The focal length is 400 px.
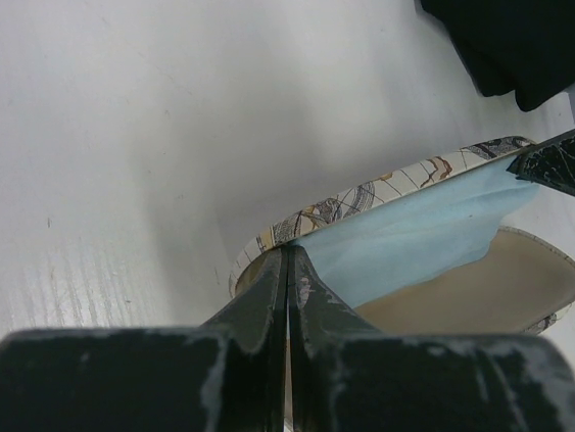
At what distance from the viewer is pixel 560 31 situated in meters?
0.222

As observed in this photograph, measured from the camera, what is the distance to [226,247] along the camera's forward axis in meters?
0.185

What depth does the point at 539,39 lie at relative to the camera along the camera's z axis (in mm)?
214

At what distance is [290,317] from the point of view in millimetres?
87

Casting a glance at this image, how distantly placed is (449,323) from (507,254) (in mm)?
53

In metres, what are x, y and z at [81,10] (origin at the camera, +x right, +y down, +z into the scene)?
(-0.091, -0.090, 0.172)

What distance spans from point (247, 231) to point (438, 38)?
0.158 m

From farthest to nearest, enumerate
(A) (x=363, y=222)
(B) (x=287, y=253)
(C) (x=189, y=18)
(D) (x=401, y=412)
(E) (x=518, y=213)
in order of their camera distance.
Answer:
(E) (x=518, y=213) → (C) (x=189, y=18) → (A) (x=363, y=222) → (B) (x=287, y=253) → (D) (x=401, y=412)

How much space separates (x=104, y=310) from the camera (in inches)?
6.65

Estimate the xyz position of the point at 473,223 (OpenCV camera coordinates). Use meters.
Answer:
(0.088, 0.003, 0.187)

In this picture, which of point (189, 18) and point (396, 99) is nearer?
point (189, 18)

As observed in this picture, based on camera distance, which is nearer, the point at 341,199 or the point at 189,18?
the point at 341,199

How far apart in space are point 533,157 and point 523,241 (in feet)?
0.171

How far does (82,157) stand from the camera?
6.67 inches

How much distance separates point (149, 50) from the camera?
0.589 feet

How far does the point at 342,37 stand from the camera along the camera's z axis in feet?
0.682

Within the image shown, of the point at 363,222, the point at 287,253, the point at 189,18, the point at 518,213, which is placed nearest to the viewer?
the point at 287,253

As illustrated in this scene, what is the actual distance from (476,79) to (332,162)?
0.105 m

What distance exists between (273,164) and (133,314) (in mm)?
92

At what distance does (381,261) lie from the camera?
183 mm

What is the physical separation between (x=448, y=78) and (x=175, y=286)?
188 mm

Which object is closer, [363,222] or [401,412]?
[401,412]

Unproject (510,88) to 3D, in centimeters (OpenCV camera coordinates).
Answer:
(12.8, -7.3, 22.3)
